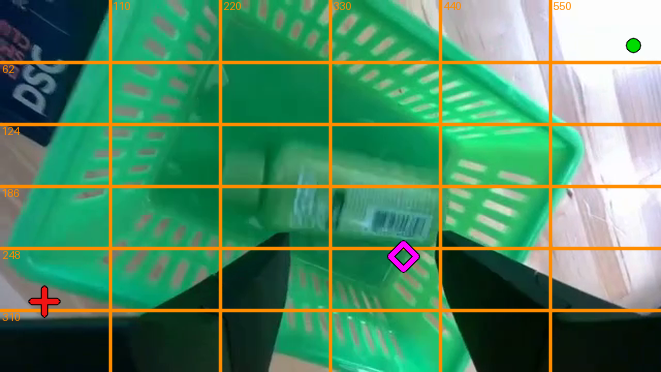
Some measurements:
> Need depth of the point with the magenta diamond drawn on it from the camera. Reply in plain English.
From the lens, the point with the magenta diamond drawn on it is about 172 mm away.
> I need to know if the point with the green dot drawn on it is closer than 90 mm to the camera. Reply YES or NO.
NO
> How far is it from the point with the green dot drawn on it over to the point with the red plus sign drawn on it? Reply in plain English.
The real-world distance between the point with the green dot drawn on it and the point with the red plus sign drawn on it is approximately 333 mm.
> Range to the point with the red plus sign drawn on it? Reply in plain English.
The z-distance from the camera to the point with the red plus sign drawn on it is 142 mm.
